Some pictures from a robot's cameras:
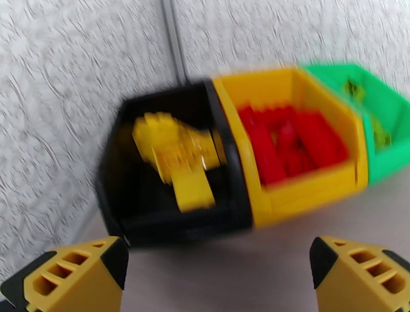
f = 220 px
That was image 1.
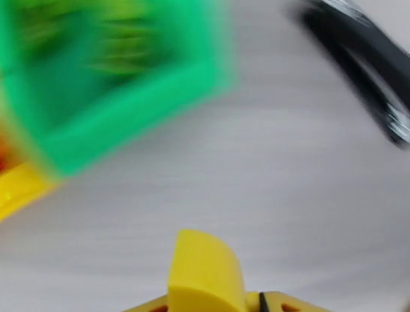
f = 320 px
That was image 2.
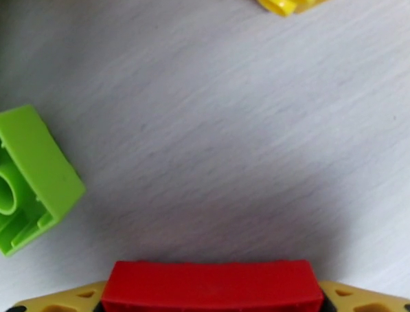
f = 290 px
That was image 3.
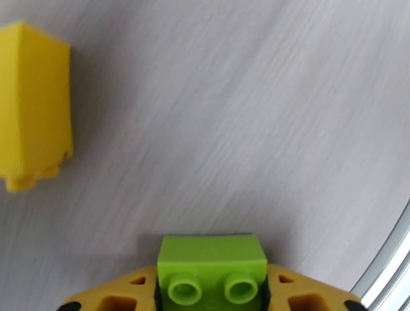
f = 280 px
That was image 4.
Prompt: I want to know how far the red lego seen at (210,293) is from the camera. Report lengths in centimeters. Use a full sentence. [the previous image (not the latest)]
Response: The red lego seen at (210,293) lies at roughly 7.4 cm from the camera.

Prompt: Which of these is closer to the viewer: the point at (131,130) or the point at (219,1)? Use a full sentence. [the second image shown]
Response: From the camera's viewpoint, the closer of the point at (131,130) and the point at (219,1) is the point at (131,130).

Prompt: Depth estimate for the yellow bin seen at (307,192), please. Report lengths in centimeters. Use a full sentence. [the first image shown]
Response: Looking through the camera, the yellow bin seen at (307,192) is about 16.4 cm away.

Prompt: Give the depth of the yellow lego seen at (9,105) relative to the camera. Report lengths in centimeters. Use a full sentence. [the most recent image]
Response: Measured from the camera, the yellow lego seen at (9,105) is 5.1 cm away.

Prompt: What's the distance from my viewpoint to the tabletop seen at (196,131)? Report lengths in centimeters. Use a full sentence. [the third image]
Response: The distance between the lens and the tabletop seen at (196,131) is 7.9 cm.

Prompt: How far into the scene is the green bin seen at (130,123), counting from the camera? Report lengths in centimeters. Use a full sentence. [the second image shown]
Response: Along the camera's viewing axis, the green bin seen at (130,123) is 17.8 cm out.

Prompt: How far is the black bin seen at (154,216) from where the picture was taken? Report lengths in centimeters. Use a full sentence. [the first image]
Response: Seen from the camera, the black bin seen at (154,216) lies at a depth of 16.2 cm.

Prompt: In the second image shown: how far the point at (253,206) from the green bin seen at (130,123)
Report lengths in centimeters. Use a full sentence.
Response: Going straight from the point at (253,206) to the green bin seen at (130,123) covers 10.4 cm.

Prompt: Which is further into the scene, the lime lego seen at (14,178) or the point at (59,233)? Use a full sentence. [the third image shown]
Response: Checking the lime lego seen at (14,178) against the point at (59,233), the farther from the camera turns out to be the point at (59,233).

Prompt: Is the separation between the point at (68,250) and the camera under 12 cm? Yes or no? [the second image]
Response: no

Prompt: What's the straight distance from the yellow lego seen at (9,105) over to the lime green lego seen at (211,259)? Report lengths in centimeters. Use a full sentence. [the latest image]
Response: The lime green lego seen at (211,259) lies at a distance from the yellow lego seen at (9,105) of about 6.4 cm.

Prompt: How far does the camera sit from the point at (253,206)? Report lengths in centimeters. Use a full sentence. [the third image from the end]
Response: The camera depth at the point at (253,206) is 22.0 cm.

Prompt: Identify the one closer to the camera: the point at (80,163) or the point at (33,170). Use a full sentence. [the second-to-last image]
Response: Measured from the camera, the closer of the point at (80,163) and the point at (33,170) is the point at (33,170).

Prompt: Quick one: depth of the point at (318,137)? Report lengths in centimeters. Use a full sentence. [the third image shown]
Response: The point at (318,137) has a depth from the camera of 7.9 cm.

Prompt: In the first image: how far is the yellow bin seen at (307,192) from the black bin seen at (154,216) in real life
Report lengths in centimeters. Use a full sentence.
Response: The distance separating the black bin seen at (154,216) and the yellow bin seen at (307,192) is roughly 12.7 cm.

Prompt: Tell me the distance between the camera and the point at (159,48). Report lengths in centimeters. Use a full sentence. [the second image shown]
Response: The point at (159,48) appears at a camera distance of 20.7 cm.

